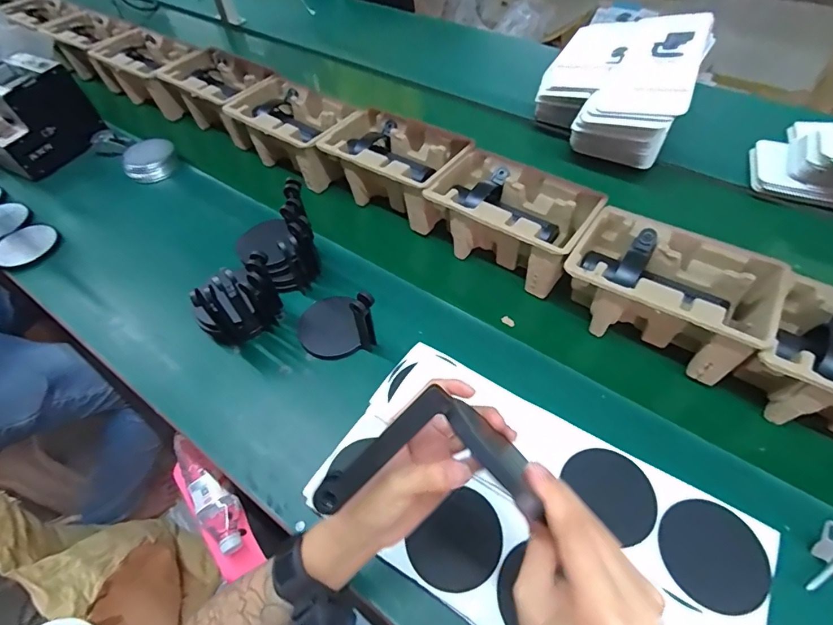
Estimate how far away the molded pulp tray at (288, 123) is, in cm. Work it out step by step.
Edge pixels: (222, 108), (340, 176)
Real size ≈ 25.4 cm
Size in pixels = √((340 − 222)² + (176 − 108)²) = 136 px
Focal length ≈ 430 px
Depth = focal length × real size / size in pixels = 430 × 25.4 / 136 = 80.3 cm
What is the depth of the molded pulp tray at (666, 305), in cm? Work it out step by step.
Edge pixels: (563, 263), (775, 332)
Real size ≈ 28.8 cm
Size in pixels = √((775 − 563)² + (332 − 263)²) = 223 px
Depth = focal length × real size / size in pixels = 430 × 28.8 / 223 = 55.5 cm
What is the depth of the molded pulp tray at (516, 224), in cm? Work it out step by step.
Edge pixels: (435, 182), (572, 249)
Real size ≈ 22.9 cm
Size in pixels = √((572 − 435)² + (249 − 182)²) = 153 px
Depth = focal length × real size / size in pixels = 430 × 22.9 / 153 = 64.4 cm
